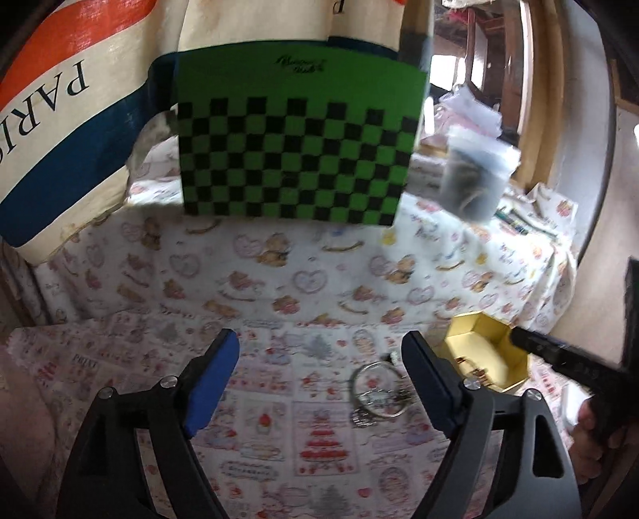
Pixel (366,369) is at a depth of 24.0 cm.
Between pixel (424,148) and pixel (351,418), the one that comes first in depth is pixel (351,418).
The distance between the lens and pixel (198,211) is 17.6 cm.
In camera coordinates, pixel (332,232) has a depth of 21.9 cm.
